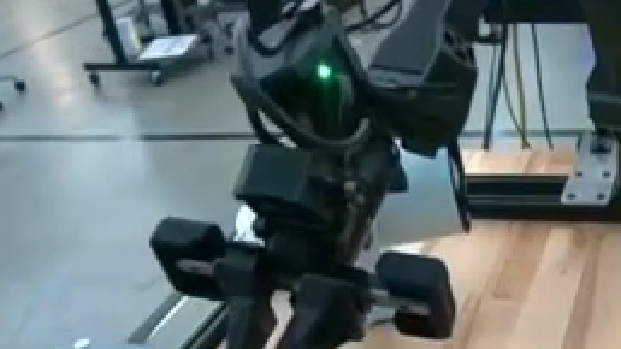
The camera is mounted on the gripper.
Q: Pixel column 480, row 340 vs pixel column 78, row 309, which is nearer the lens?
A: pixel column 480, row 340
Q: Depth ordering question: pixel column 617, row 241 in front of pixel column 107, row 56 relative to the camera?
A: yes
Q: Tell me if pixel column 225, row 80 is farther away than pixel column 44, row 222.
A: yes
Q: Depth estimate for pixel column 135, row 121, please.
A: around 4.29m
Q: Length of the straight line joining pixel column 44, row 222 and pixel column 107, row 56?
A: around 2.37m
